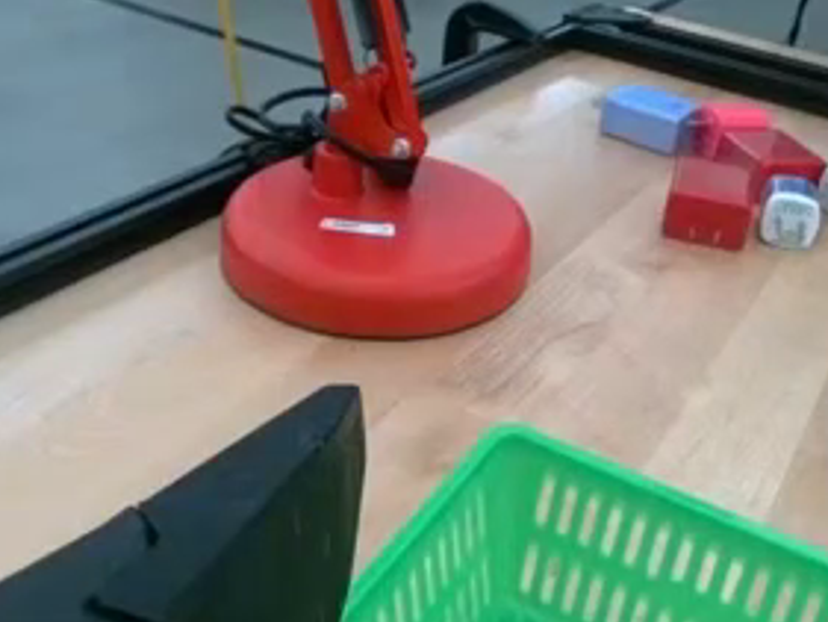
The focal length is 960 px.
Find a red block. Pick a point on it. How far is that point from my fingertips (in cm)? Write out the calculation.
Where the fingertips would meet: at (597, 415), depth ≈ 11.0 cm
Red block: at (708, 204), depth ≈ 50.4 cm
Ahead = object depth - fingertip depth = 50.4 - 11.0 = 39.4 cm
Right of the fingertips ≈ 9.5 cm
Down from the fingertips ≈ -4.2 cm
Straight-line distance = √(ahead² + right² + down²) = √(39.4² + 9.5² + (-4.2)²) = 40.7 cm
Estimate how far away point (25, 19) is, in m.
3.229
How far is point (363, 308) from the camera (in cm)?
39.4
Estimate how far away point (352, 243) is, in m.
0.418
